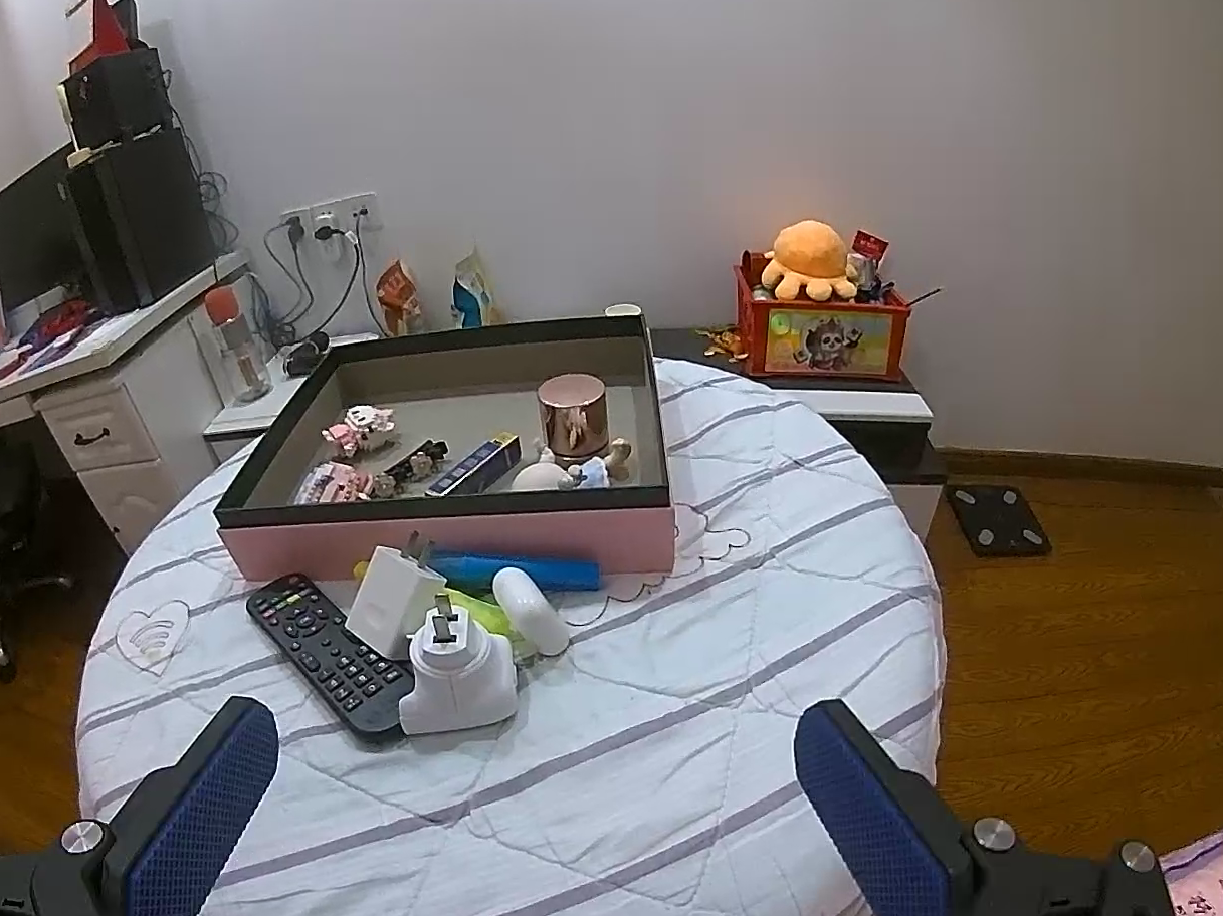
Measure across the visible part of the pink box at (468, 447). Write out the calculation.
Physical size ≈ 30.3 cm
Edge pixels: (252, 453), (664, 443)
Size in pixels = √((664 − 252)² + (453 − 443)²) = 412 px
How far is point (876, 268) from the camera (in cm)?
107.9
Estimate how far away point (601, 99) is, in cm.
101.7
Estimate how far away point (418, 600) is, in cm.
31.6
